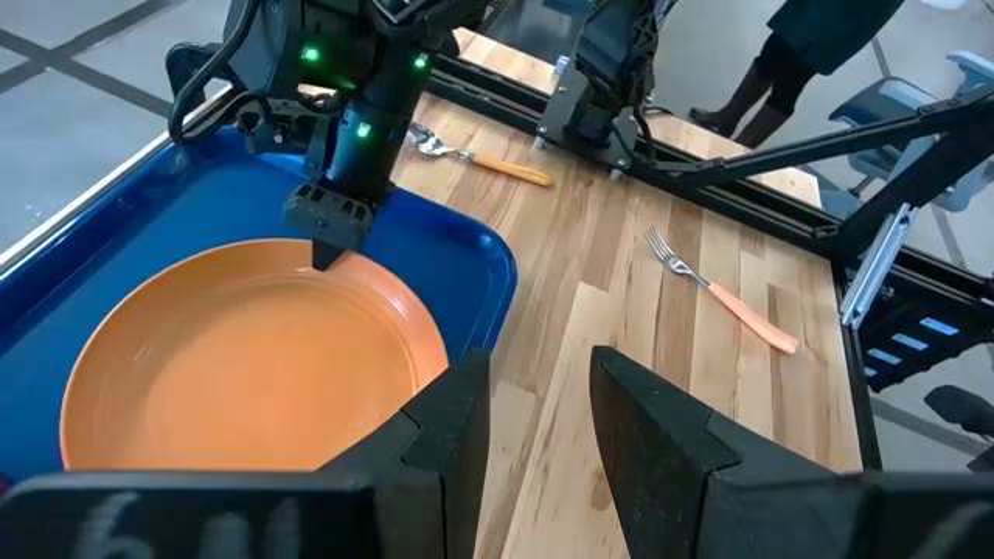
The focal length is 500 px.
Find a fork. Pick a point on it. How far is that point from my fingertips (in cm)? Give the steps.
Where the fingertips would meet: at (547, 371), depth ≈ 11.0 cm
Fork: at (774, 336), depth ≈ 55.0 cm
Ahead = object depth − fingertip depth = 55.0 − 11.0 = 44.0 cm
Right of the fingertips ≈ 29.1 cm
Down from the fingertips ≈ 3.9 cm
Distance = √(ahead² + right² + down²) = √(44.0² + 29.1² + 3.9²) = 52.9 cm
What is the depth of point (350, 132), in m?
0.346
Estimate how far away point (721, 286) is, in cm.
58.5
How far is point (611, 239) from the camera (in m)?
0.586
